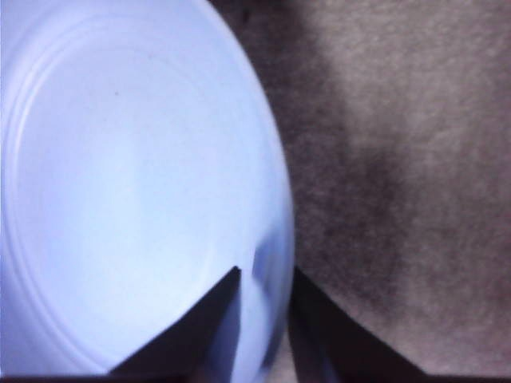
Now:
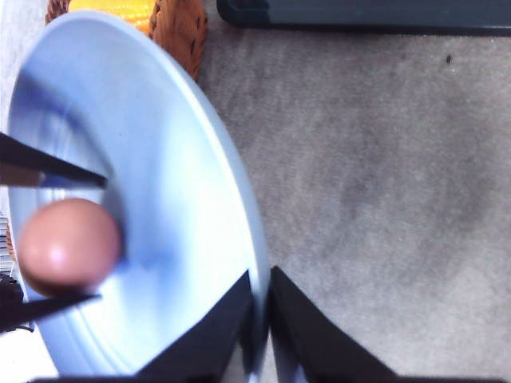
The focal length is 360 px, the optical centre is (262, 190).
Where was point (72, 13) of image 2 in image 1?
out of view
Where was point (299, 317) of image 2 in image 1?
on the gripper
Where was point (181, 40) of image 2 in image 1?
out of view
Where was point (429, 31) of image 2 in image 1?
out of view
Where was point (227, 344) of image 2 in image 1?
on the gripper
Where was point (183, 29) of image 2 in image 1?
out of view
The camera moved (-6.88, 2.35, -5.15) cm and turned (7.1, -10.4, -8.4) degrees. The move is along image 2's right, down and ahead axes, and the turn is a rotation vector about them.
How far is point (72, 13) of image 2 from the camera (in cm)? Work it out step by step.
Same point in image 1: out of view, so can't triangulate
Depth by eye ~ 13.7 cm
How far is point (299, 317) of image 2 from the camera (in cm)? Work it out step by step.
Same point in image 1: it moves with the camera, so can't triangulate
Depth by eye ~ 8.7 cm
